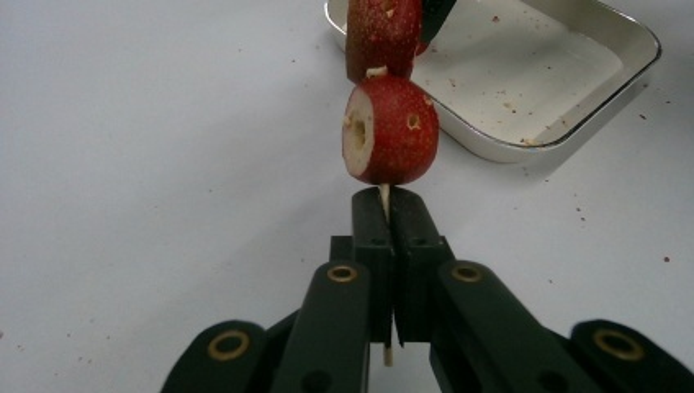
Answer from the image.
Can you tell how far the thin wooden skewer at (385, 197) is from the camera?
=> approximately 98 millimeters
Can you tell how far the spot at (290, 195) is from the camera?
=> approximately 151 millimeters
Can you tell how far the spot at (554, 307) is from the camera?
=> approximately 131 millimeters
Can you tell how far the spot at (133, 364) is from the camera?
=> approximately 114 millimeters
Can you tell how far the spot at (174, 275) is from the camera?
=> approximately 130 millimeters
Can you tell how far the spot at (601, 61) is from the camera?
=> approximately 211 millimeters
